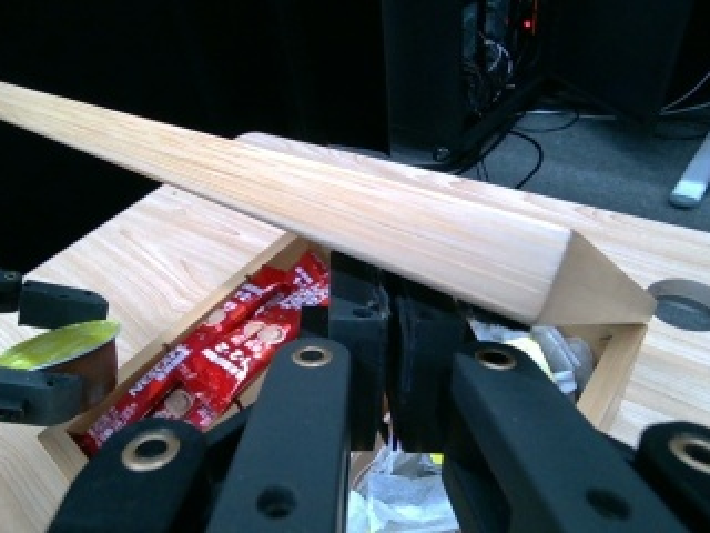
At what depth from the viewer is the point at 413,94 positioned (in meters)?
1.63

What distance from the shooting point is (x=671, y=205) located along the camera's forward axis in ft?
4.53

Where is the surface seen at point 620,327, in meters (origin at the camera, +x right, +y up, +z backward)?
(0.133, -0.031, -0.246)

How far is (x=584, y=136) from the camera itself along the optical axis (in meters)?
1.71

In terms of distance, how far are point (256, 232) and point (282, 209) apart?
1.324ft

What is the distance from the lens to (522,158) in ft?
5.47

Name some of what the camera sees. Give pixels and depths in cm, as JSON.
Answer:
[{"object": "raised lid", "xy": [256, 200], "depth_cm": 9.0}]

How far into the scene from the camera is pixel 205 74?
1098 mm

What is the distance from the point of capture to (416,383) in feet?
0.27

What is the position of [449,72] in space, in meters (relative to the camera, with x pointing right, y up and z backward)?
(0.291, 0.602, -1.502)

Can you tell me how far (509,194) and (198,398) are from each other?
34.0 cm

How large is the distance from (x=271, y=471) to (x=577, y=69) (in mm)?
1982

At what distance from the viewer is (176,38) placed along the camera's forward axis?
101.8cm

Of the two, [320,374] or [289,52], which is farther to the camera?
[289,52]

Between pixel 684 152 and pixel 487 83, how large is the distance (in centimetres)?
65.8

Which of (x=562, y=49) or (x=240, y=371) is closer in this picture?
(x=240, y=371)

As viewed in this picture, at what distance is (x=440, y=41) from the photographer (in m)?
1.46

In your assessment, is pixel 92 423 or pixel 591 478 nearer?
pixel 591 478
